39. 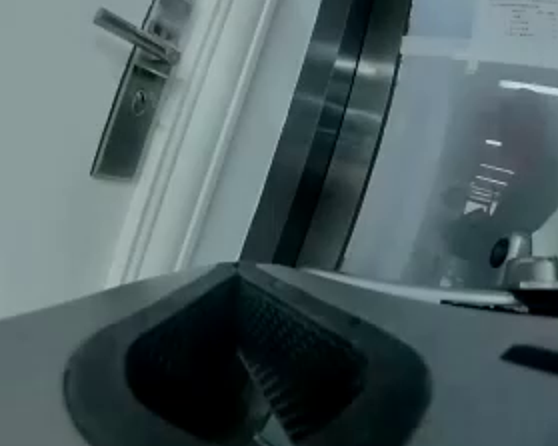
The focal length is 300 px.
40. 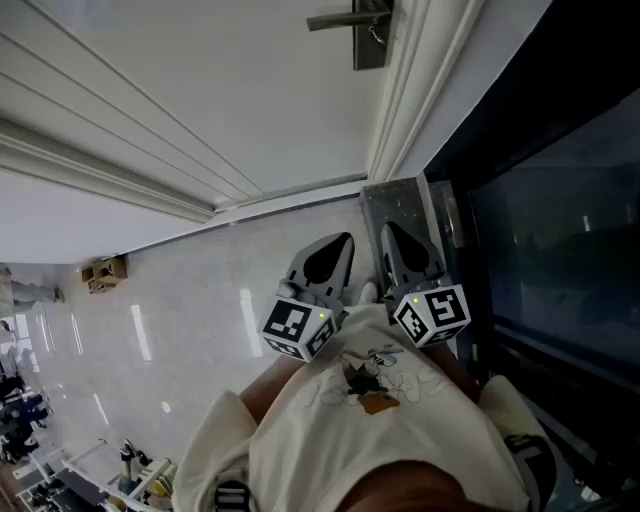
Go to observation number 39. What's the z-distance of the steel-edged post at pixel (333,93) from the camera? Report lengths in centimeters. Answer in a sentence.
By my estimate, the steel-edged post at pixel (333,93) is 64.3 cm from the camera.
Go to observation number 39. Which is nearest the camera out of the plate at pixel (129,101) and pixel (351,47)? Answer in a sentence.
The nearer to the camera, of the plate at pixel (129,101) and pixel (351,47), is the plate at pixel (129,101).
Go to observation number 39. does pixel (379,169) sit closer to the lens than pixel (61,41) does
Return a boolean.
False
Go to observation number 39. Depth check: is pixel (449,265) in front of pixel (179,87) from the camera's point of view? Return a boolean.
False
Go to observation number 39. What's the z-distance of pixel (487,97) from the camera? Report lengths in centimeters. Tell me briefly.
The depth of pixel (487,97) is 60.1 cm.
